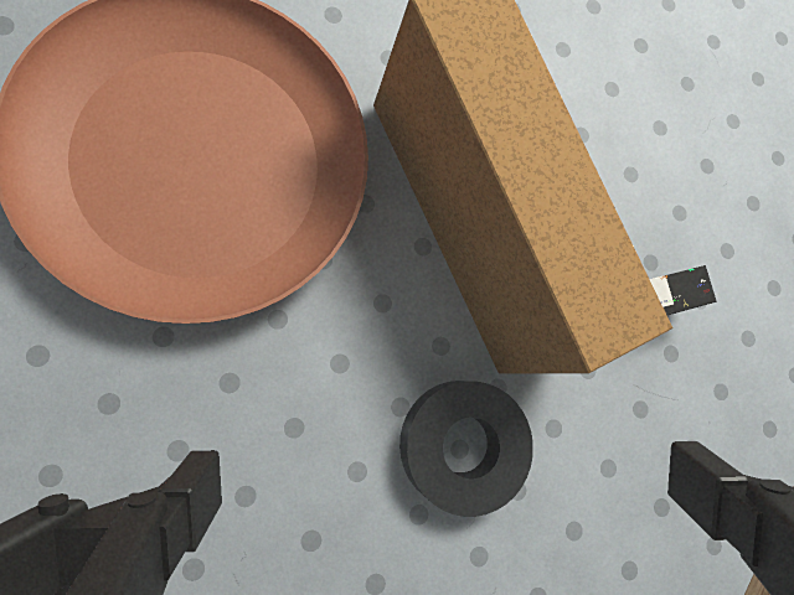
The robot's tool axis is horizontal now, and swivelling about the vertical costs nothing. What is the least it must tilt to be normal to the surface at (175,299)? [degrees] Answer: 57 degrees.
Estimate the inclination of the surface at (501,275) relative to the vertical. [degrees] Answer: 0 degrees.
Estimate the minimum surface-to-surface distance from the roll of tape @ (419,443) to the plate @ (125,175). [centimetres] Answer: 9 cm.
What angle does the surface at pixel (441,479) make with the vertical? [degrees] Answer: 90 degrees.
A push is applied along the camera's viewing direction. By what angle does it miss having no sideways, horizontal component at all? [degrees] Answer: 14 degrees.
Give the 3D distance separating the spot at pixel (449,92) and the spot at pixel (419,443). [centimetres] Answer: 17 cm.
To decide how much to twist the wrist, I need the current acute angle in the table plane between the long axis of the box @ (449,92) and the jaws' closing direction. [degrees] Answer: 66 degrees.
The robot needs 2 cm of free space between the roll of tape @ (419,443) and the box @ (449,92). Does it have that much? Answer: No.
